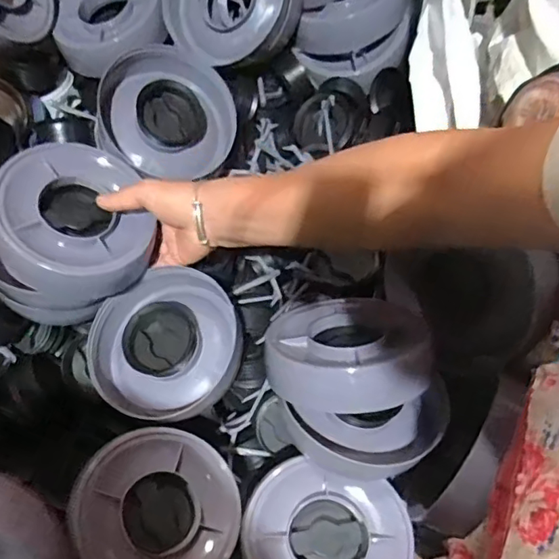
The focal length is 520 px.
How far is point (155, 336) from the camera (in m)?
0.518
